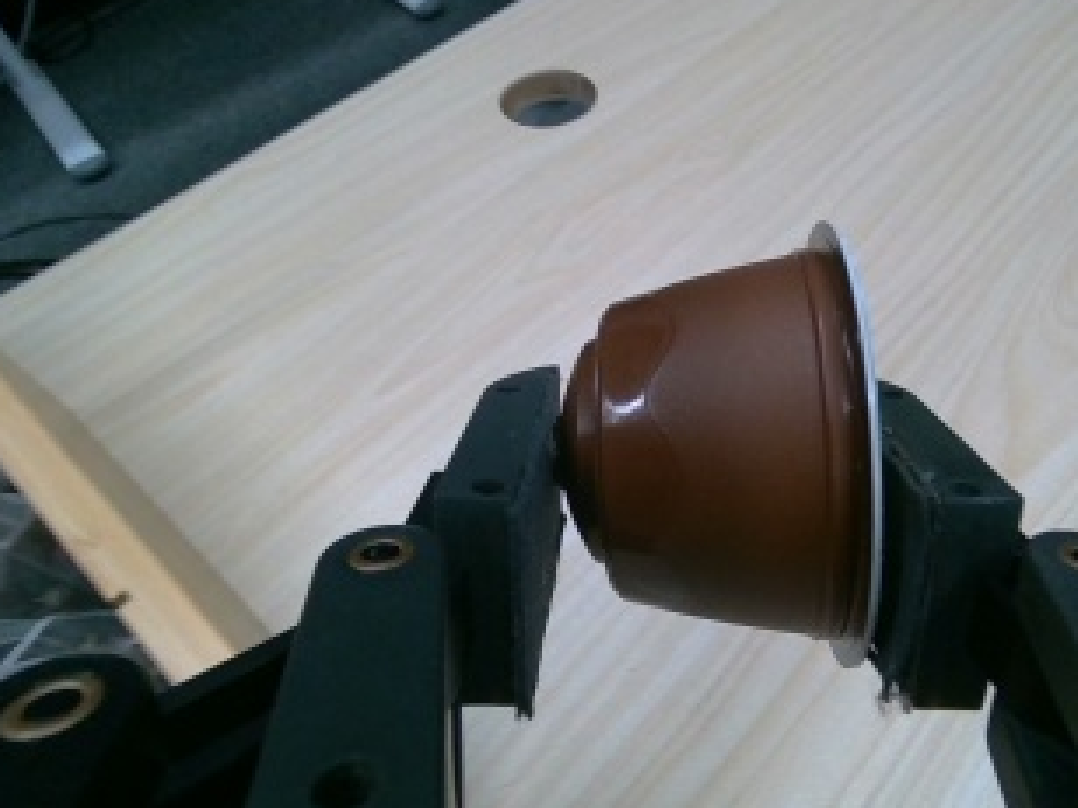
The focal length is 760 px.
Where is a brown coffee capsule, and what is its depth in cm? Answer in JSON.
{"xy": [726, 456], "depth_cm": 8.4}
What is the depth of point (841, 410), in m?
0.082
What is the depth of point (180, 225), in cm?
34.8
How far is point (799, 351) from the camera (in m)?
0.085
